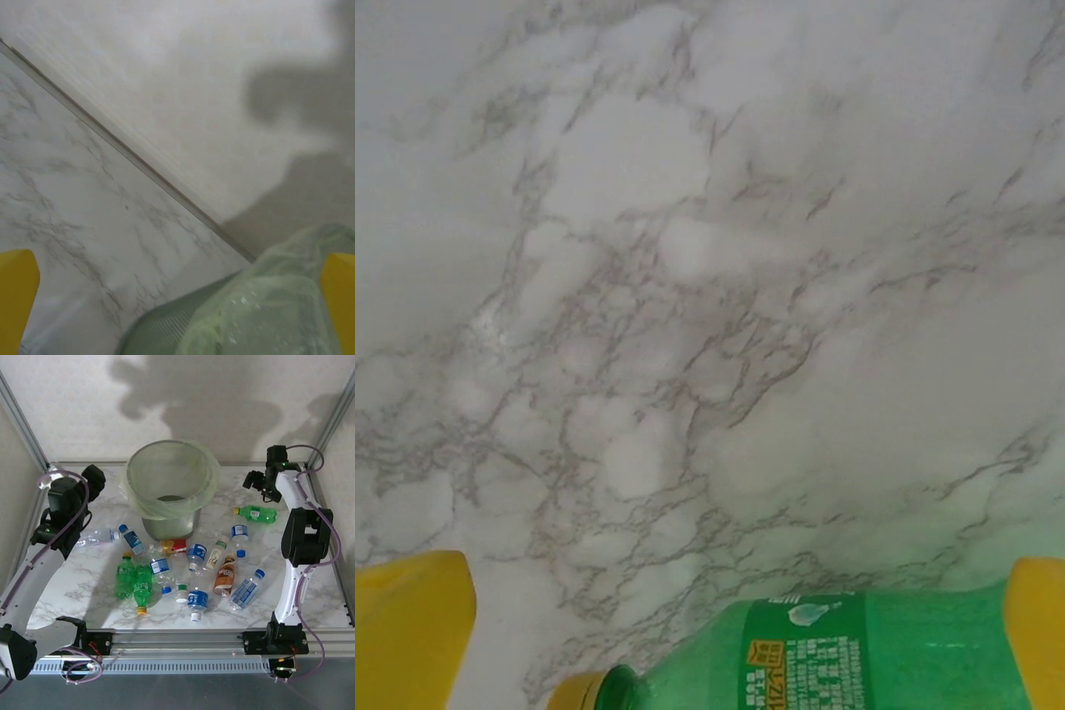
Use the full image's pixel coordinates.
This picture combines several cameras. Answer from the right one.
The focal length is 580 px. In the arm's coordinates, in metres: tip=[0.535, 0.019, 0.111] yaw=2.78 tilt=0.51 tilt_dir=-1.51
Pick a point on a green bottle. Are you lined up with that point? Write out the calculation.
Green bottle: at (855, 659)
Going straight down, the gripper lands at: (806, 484)
Gap right in the image ≈ 0.017 m
Gap up in the image ≈ -0.032 m
Image right, in the arm's axes = (cos(yaw), sin(yaw)) = (cos(2.78), sin(2.78)) = (-0.935, 0.354)
Image up, in the arm's axes = (-sin(yaw), cos(yaw)) = (-0.354, -0.935)
Move = gap right × image right + gap up × image up = 0.017 × (-0.935, 0.354) + (-0.032) × (-0.354, -0.935) = (-0.005, 0.036) m
Target = tip + move = (0.535, 0.019) + (-0.005, 0.036) = (0.530, 0.055) m
Length of the move = √((-0.005)² + 0.036²) = 0.036 m
Lined up (within 0.02 m)? 0.036 ≥ 0.02, so no
